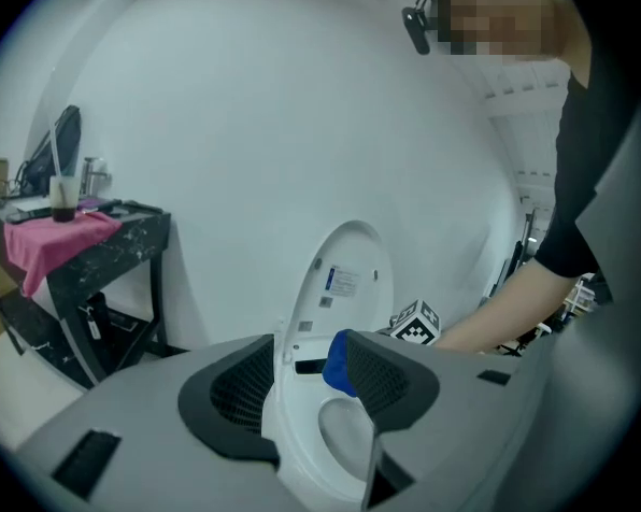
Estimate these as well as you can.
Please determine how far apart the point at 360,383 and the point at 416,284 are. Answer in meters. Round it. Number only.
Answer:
1.00
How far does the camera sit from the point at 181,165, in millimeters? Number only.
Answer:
466
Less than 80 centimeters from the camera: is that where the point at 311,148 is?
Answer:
Yes
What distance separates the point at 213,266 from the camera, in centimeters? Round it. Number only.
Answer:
63
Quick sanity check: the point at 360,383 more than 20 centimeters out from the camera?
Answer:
No
